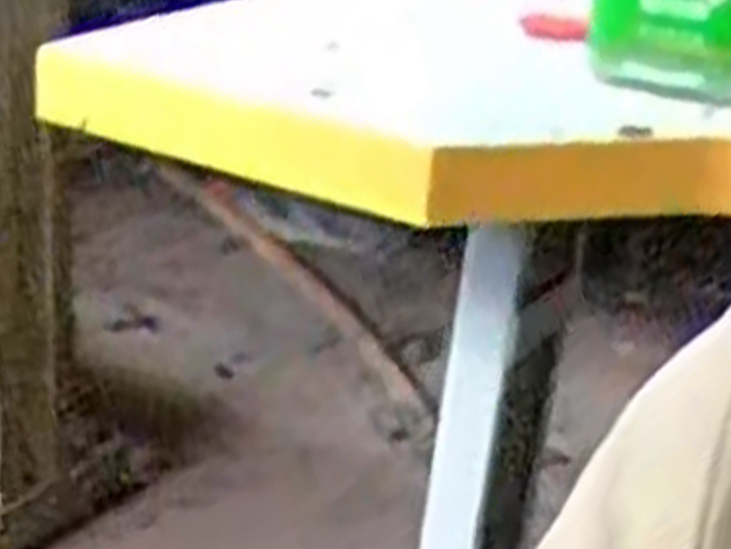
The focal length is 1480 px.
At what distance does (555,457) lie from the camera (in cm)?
104.7

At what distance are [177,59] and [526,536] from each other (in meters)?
0.48

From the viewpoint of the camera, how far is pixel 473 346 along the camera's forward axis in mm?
932

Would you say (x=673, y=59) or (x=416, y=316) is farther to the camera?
(x=416, y=316)

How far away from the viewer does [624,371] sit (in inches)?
41.58

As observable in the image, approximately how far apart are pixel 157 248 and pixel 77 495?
770mm

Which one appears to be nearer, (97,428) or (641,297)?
(641,297)

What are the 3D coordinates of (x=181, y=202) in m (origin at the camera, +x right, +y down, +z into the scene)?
(-0.320, -0.124, 2.564)

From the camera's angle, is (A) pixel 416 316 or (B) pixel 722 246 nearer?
(B) pixel 722 246

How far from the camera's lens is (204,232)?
2497 millimetres

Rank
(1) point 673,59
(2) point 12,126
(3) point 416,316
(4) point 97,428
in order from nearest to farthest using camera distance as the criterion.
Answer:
1. (1) point 673,59
2. (2) point 12,126
3. (4) point 97,428
4. (3) point 416,316

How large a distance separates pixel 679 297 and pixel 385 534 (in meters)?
0.74

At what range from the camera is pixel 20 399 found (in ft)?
5.17

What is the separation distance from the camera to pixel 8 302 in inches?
58.54

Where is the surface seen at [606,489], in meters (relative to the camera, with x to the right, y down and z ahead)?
(0.047, 0.042, 0.290)

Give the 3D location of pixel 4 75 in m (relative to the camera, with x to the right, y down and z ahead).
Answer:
(-0.311, -0.172, 1.271)

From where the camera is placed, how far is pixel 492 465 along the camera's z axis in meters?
0.98

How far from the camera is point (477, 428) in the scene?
0.96 m

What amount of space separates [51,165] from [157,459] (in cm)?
48.8

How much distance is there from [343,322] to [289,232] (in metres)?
0.33

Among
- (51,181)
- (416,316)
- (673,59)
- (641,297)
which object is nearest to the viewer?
(673,59)

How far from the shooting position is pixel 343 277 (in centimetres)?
241.6

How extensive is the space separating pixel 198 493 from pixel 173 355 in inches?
15.53
